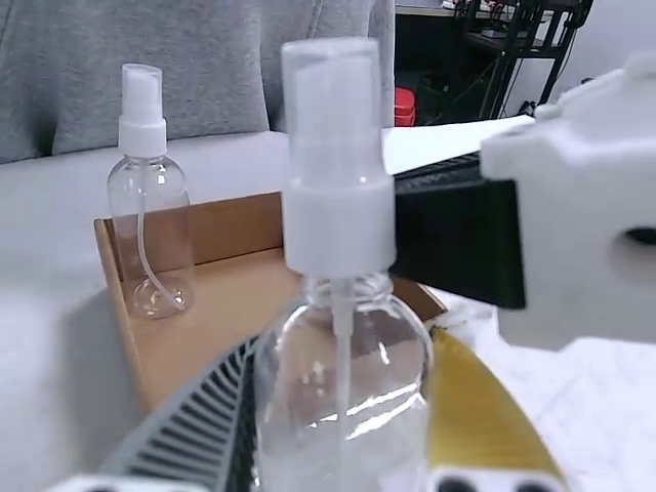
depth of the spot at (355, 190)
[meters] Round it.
0.10
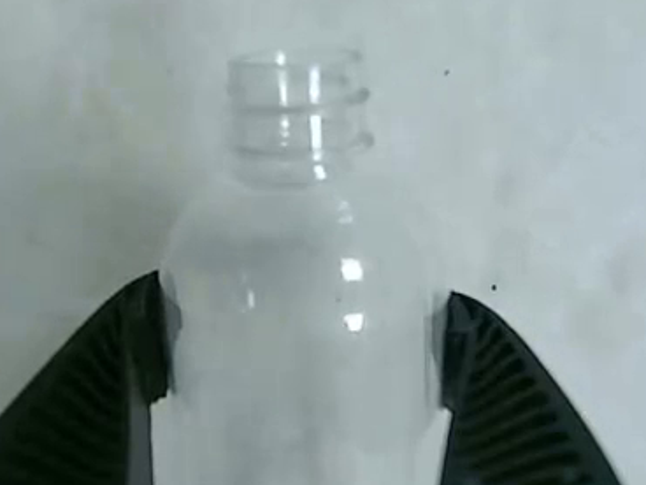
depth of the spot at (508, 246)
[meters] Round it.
0.16
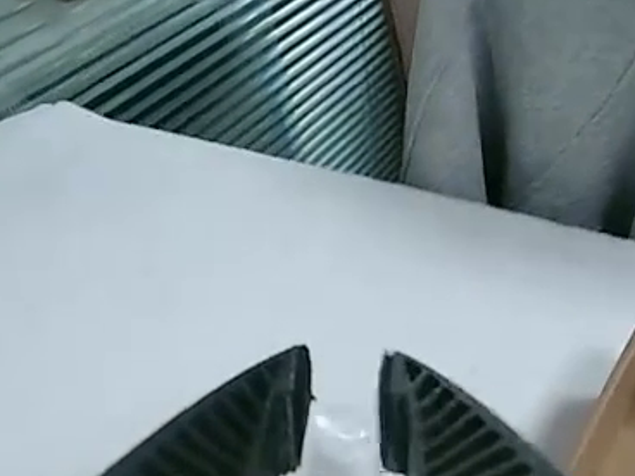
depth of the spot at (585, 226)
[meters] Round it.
0.51
